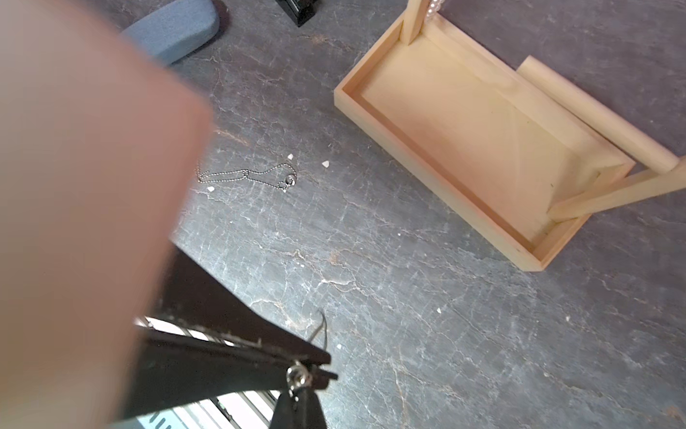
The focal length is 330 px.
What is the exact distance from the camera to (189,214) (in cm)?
41.8

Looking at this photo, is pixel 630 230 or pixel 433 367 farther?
pixel 630 230

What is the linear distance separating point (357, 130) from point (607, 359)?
0.375m

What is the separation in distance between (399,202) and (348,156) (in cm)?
8.6

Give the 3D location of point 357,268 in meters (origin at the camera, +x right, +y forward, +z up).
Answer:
(0.015, 0.413, -0.063)

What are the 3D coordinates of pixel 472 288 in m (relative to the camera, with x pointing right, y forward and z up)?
(0.150, 0.412, -0.083)

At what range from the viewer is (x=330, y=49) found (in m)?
0.462

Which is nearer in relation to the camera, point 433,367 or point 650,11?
point 433,367

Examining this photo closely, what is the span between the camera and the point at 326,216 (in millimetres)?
423

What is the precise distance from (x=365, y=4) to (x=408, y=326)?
40.7 centimetres

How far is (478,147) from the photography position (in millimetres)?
439

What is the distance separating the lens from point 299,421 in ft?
0.257

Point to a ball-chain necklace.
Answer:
(244, 176)

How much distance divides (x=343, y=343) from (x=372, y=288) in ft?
0.234

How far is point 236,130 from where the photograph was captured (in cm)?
44.0

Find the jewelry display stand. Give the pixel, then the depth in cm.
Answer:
[465, 139], 44.0 cm

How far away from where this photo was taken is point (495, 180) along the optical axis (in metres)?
0.432

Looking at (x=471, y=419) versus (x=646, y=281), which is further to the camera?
(x=646, y=281)

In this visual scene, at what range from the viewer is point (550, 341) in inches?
15.92

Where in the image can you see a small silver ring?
(297, 377)

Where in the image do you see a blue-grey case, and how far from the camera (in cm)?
(172,28), 42.6 cm
